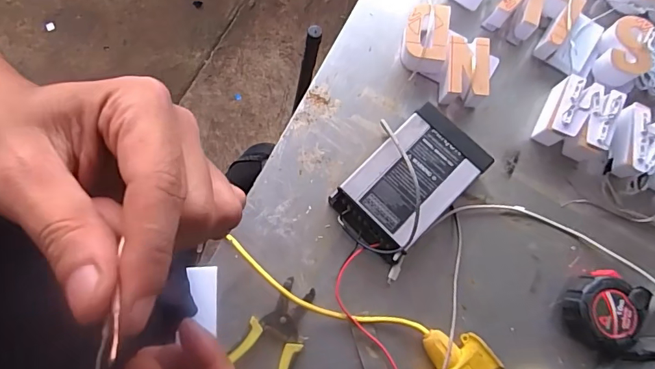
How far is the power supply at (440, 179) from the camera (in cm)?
55.5
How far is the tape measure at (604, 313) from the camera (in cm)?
52.0
